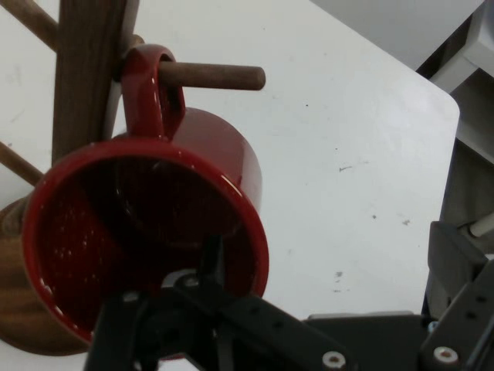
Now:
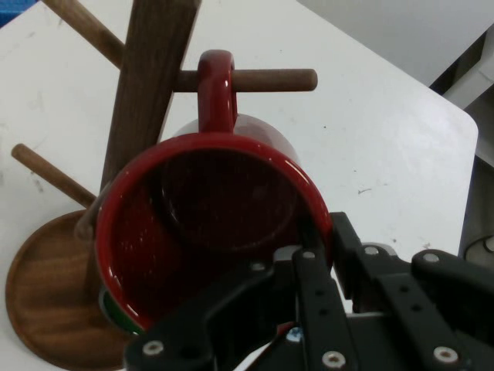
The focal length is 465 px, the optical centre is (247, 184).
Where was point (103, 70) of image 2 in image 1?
hidden
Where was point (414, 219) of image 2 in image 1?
[393, 196]
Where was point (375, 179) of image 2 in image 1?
[356, 158]
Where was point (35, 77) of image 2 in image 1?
[14, 50]
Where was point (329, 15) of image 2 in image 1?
out of view
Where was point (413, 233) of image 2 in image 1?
[392, 211]
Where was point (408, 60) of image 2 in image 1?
[395, 44]
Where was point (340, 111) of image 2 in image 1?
[323, 90]
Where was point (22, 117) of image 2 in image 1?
[0, 89]
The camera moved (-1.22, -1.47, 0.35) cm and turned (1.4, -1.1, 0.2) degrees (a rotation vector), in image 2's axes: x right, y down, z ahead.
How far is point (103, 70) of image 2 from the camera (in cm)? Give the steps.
Same point in image 1: hidden, so can't triangulate
Estimated depth: about 54.3 cm
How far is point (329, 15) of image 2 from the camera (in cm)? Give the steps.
Same point in image 1: out of view, so can't triangulate
Estimated depth: about 115.0 cm
